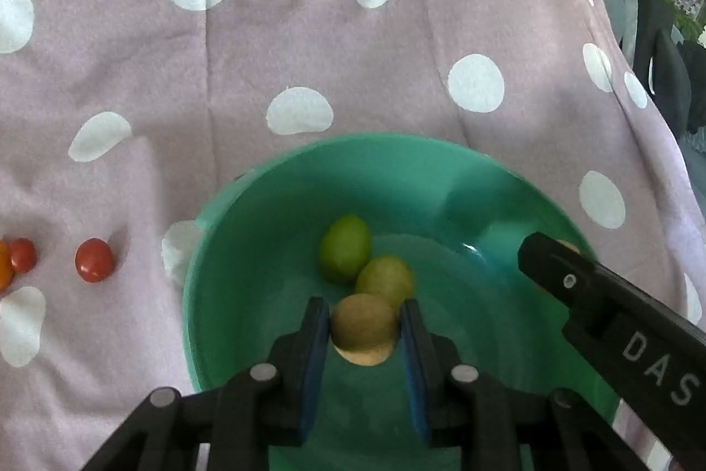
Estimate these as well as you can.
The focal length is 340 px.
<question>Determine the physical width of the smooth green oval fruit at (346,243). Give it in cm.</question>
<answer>My estimate is 3.1 centimetres.</answer>
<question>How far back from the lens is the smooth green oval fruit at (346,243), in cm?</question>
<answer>It's roughly 19.9 centimetres from the lens.</answer>
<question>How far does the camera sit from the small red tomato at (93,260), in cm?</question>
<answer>That's 16.8 centimetres.</answer>
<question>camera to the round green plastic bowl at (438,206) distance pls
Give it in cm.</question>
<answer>Around 22.4 centimetres.</answer>
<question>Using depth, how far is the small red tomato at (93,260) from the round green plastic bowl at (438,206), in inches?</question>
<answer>Somewhere around 9.4 inches.</answer>
